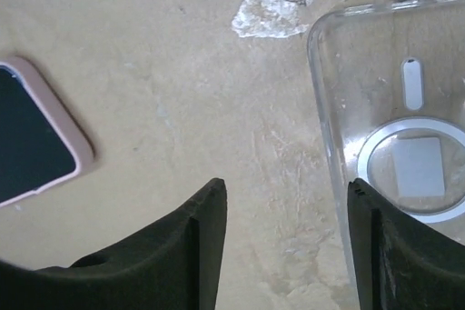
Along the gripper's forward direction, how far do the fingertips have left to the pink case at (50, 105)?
7.3 cm

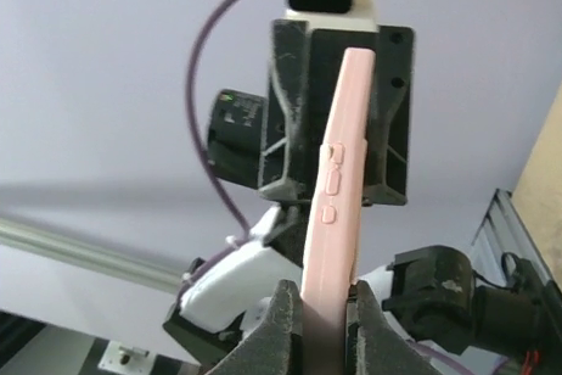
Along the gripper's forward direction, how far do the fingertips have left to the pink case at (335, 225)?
0.7 cm

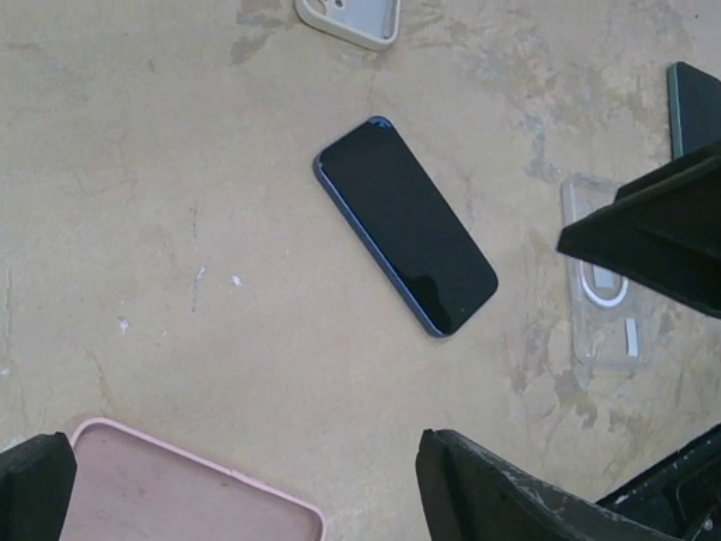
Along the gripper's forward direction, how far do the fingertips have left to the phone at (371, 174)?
26.5 cm

